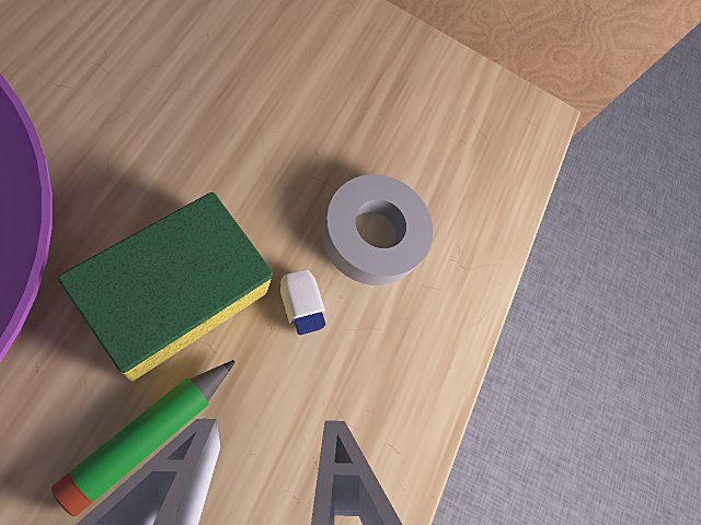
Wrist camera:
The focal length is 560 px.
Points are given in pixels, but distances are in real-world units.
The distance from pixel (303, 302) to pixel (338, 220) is 5.4cm.
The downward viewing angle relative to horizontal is 66 degrees.
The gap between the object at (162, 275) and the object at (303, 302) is 0.8cm.
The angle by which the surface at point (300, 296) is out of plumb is 90 degrees.
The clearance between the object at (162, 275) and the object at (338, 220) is 4.4cm.
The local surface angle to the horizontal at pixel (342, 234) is 0 degrees.
